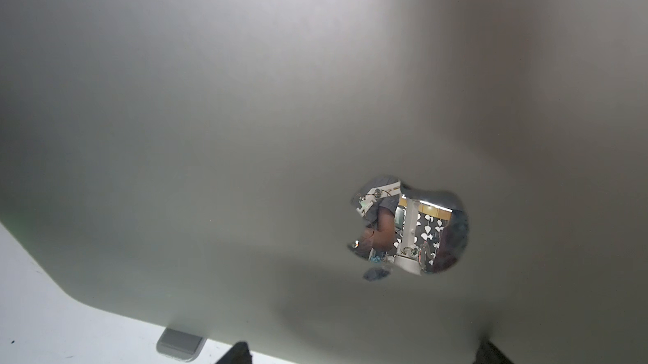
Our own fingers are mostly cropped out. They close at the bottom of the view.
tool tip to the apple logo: 4.6 cm
